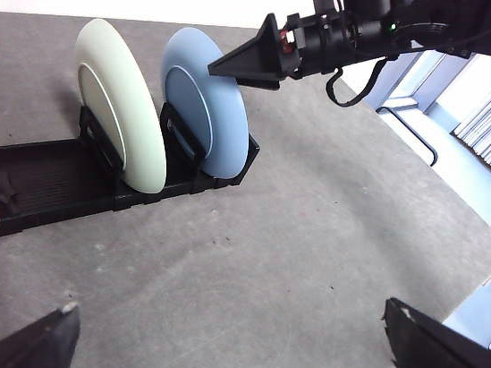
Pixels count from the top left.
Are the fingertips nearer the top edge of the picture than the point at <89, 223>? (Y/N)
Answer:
N.
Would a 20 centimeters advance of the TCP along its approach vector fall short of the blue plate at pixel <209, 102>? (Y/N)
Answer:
Y.
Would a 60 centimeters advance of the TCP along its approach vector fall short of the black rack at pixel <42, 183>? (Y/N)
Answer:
N.
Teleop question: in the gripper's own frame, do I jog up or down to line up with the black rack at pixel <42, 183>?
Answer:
Move down.
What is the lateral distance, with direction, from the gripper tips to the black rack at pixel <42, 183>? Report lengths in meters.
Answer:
Estimate: 0.230 meters to the left.
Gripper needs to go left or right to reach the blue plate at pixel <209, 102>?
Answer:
Hmm, left.
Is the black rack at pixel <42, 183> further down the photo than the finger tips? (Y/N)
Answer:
N.
